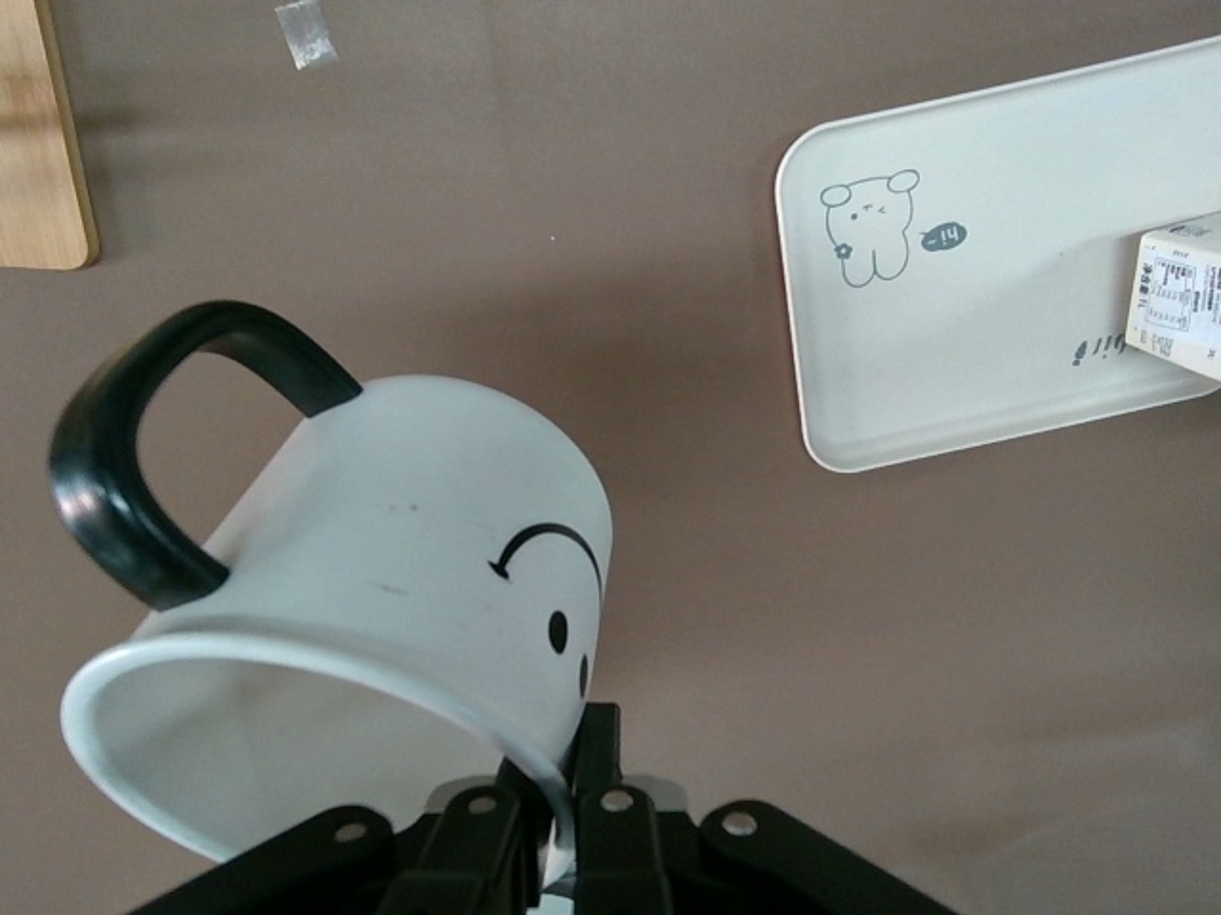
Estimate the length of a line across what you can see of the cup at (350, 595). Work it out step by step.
True size ≈ 9.4 cm
Edges: (102, 565), (598, 626)
Apparent size = √((598 - 102)² + (626 - 565)²) = 500 px
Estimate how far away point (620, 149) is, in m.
0.417
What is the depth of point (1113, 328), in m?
0.480
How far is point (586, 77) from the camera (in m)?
0.401
